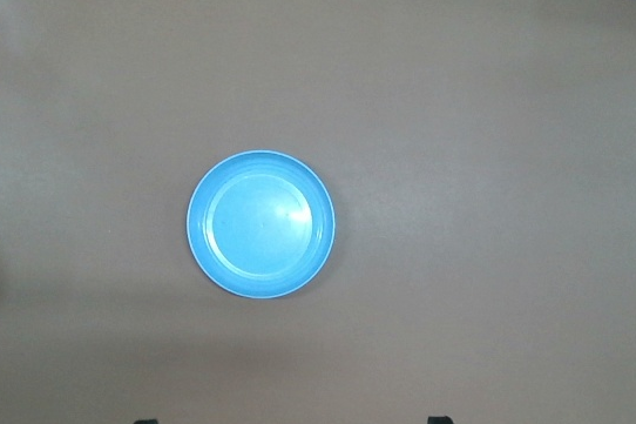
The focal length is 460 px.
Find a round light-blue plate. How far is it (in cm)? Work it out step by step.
Location: (259, 220)
Edge pixels: (187, 224), (335, 224)
Span in the image = 335 - 187 = 148 px
Actual span ≈ 19.7 cm
Distance from the camera = focal length · actual span / span in the image = 460 · 19.7 / 148 = 61.2 cm
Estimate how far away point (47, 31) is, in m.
0.605
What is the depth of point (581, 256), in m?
0.648
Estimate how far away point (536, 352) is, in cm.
65.1
